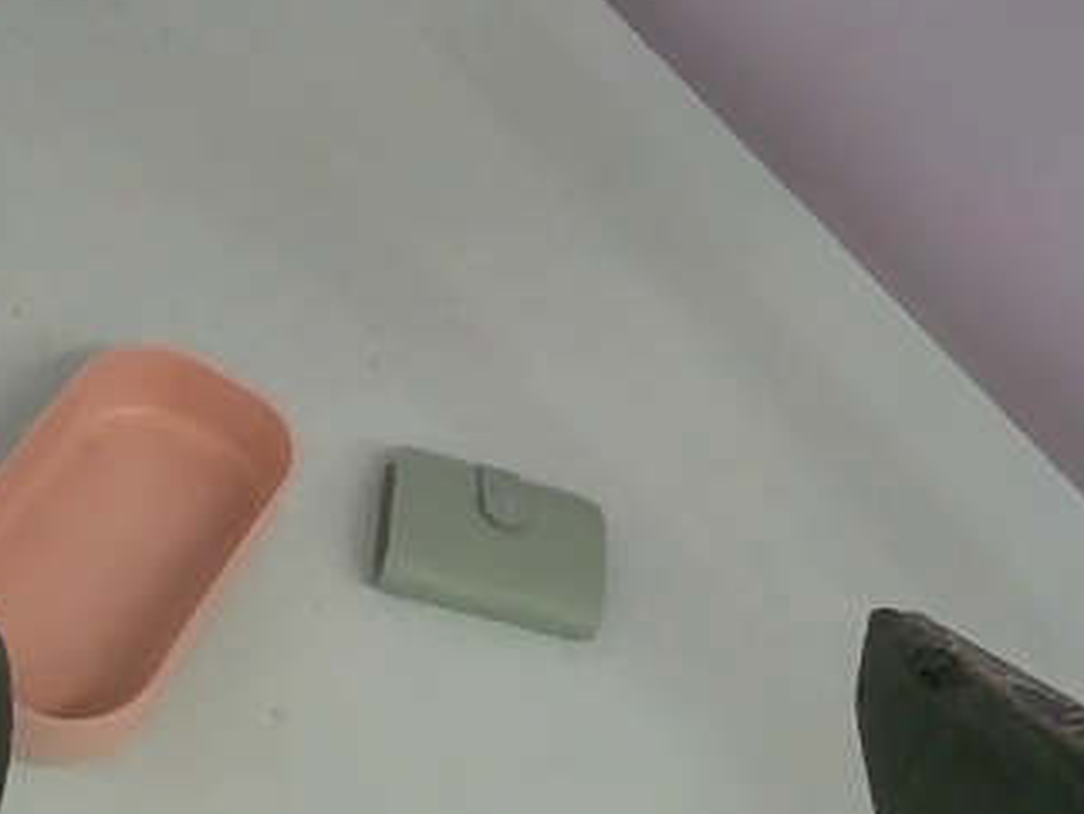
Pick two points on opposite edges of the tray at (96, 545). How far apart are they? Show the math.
Actual size ≈ 10.5 cm
Edges: (7, 459), (198, 625)
Apparent size = √((198 − 7)² + (625 − 459)²) = 253 px
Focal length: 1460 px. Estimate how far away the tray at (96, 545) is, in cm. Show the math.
Depth = focal length × actual size / apparent size = 1460 × 10.5 / 253 = 60.6 cm
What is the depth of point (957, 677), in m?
0.121
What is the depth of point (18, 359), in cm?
66.2
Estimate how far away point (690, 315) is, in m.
0.842
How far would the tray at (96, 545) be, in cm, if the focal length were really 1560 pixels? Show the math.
Depth = focal length × actual size / apparent size = 1560 × 10.5 / 253 = 64.7 cm
